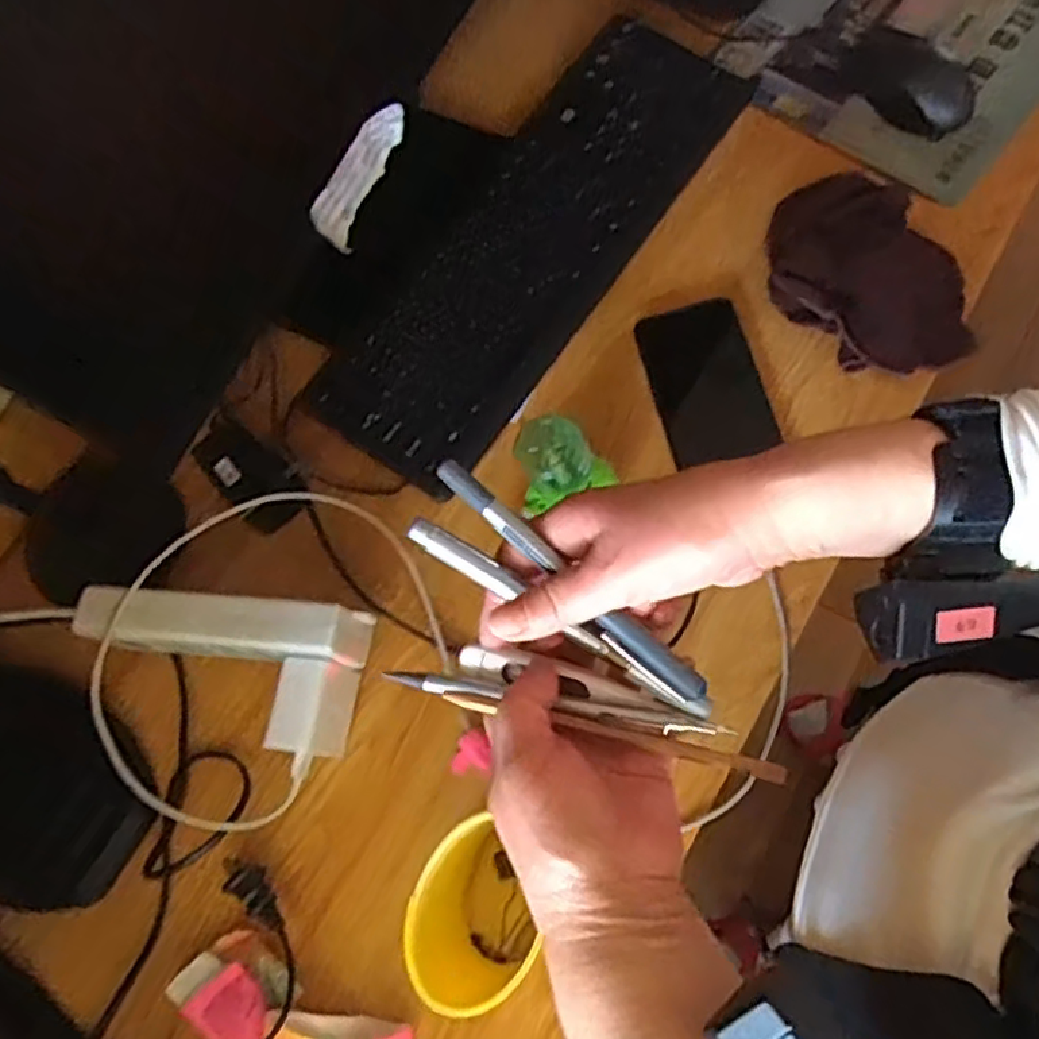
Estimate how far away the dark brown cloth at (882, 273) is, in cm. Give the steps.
Edges: (767, 279), (963, 279)
Physical span across the line of sight: about 14.2 cm
Span in pixels = 963 - 767 = 196 px
Focal length: about 830 px
Distance from the camera = focal length * physical span / span in pixels = 830 * 14.2 / 196 = 60.1 cm
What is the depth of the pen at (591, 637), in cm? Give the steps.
Edges: (416, 520), (710, 706)
Physical span across the line of sight: about 14.4 cm
Span in pixels = sqrt((710 - 416)^2 + (706 - 520)^2) = 348 px
Distance from the camera = focal length * physical span / span in pixels = 830 * 14.4 / 348 = 34.3 cm
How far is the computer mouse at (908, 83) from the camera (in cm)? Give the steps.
Edges: (852, 46), (967, 123)
Physical span across the line of sight: about 11.0 cm
Span in pixels = sqrt((967 - 852)^2 + (123 - 46)^2) = 138 px
Distance from the camera = focal length * physical span / span in pixels = 830 * 11.0 / 138 = 66.2 cm
